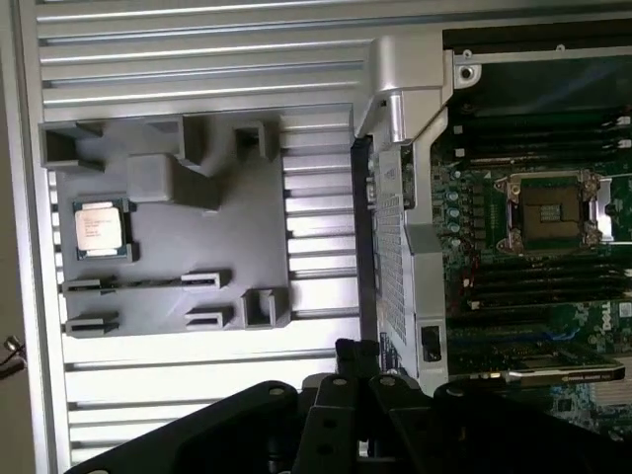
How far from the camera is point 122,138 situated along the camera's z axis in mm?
365

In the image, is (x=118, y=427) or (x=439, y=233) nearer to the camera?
(x=439, y=233)

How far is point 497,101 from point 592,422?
310mm

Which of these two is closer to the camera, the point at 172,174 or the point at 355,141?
the point at 172,174

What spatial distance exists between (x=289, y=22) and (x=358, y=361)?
13.62 inches

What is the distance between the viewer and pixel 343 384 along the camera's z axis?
0.110 meters

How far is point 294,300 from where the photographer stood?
1.232 feet

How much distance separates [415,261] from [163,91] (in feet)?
0.981

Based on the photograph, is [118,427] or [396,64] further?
[118,427]

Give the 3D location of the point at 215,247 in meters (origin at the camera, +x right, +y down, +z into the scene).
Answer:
(-0.094, 0.006, 0.367)

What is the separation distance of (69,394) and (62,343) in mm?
51

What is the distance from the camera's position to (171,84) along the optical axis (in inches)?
14.53

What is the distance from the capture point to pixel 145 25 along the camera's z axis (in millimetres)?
367

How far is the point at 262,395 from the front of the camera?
0.336ft

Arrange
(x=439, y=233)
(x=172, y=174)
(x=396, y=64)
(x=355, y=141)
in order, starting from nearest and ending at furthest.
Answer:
(x=396, y=64) < (x=172, y=174) < (x=355, y=141) < (x=439, y=233)

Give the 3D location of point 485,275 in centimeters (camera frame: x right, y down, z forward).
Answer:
(15.5, 3.1, 35.5)

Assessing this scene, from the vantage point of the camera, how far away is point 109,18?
0.368 metres

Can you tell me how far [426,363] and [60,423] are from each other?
0.372 meters

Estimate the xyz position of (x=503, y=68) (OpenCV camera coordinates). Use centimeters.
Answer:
(10.6, -9.8, 21.8)

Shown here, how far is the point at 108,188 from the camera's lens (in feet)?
1.201

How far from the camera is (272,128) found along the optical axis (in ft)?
1.169

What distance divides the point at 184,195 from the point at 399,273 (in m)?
0.148

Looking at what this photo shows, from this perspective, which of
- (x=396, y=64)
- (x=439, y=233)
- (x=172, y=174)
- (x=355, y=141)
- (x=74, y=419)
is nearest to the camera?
(x=396, y=64)
